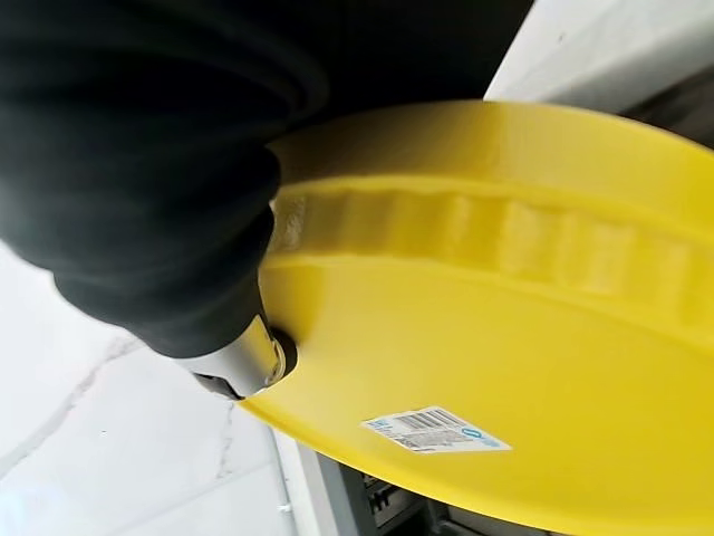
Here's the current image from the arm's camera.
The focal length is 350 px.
Question: Checking: how far is pixel (398, 214) from my camera right now?
(a) 3.1 centimeters
(b) 6.6 centimeters
(c) 9.6 centimeters
(d) 4.5 centimeters
Answer: (b)

Question: Determine the distance from pixel (195, 227) to pixel (432, 381).
(a) 9.9 centimeters
(b) 15.6 centimeters
Answer: (a)

Question: distance pixel (387, 474) and pixel (387, 135)
(a) 19.6 centimeters
(b) 56.6 centimeters
(c) 33.3 centimeters
Answer: (a)

Question: what depth is pixel (420, 198) at
(a) 6.4 centimeters
(b) 13.0 centimeters
Answer: (a)

Question: Taking pixel (387, 135) as the reference, how far behind it is pixel (432, 381) in depth?
(a) 5.4 centimeters
(b) 2.8 centimeters
Answer: (a)

Question: Along the viewing direction, how far away is pixel (85, 307)?
(a) 4.3 centimeters
(b) 14.4 centimeters
(c) 6.5 centimeters
(d) 9.7 centimeters
Answer: (c)

Question: how far is pixel (85, 307) from pixel (420, 198) in real life
(a) 6.4 centimeters
(b) 10.9 centimeters
(c) 18.4 centimeters
(d) 31.2 centimeters
Answer: (a)

